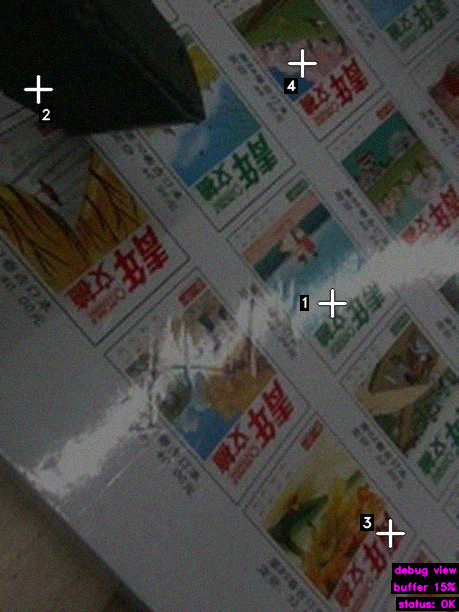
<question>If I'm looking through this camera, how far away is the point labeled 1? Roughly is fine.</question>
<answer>approximately 12 cm</answer>
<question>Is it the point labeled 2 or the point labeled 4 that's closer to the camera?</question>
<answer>the point labeled 2</answer>
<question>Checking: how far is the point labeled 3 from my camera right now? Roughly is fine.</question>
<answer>approximately 11 cm</answer>
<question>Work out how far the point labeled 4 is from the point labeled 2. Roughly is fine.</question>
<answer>approximately 7 cm</answer>
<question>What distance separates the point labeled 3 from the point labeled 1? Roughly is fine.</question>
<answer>approximately 5 cm</answer>
